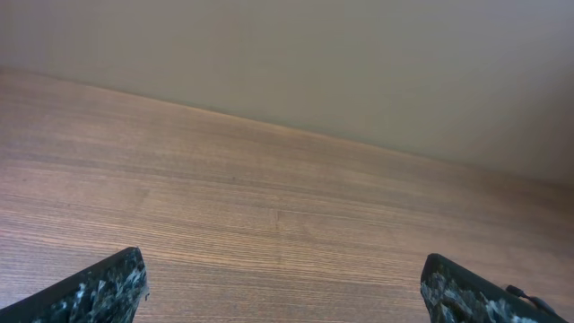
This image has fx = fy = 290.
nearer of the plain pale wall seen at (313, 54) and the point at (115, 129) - The point at (115, 129).
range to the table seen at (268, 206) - 39.0cm.
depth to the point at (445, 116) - 66.2cm.
